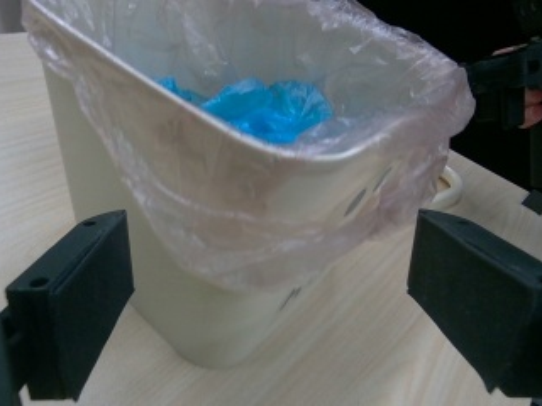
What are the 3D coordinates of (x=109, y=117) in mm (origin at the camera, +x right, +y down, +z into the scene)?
(-56, -30, 122)

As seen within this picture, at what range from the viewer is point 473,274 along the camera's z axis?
7.5 cm

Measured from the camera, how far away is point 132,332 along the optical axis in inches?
7.61

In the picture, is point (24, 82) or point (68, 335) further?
point (24, 82)

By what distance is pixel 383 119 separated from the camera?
0.126 metres

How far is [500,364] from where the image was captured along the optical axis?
0.228 ft

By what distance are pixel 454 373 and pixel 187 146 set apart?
0.220m

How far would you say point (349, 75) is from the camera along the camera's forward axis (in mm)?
217

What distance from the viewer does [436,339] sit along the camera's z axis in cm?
24.7

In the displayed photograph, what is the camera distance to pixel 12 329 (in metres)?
0.058

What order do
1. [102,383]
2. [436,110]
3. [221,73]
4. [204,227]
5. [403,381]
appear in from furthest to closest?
[221,73], [403,381], [102,383], [436,110], [204,227]

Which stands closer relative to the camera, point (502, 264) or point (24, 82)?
point (502, 264)

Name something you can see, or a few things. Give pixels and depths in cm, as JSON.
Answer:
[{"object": "lined waste bin", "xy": [222, 279], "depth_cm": 13.1}]

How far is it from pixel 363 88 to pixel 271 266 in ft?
0.431

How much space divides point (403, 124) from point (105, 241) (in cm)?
10.1

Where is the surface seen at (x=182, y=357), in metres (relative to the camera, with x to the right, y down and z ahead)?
(-0.048, 0.083, 0.192)

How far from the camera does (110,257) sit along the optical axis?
3.06 inches

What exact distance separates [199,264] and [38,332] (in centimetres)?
6.9
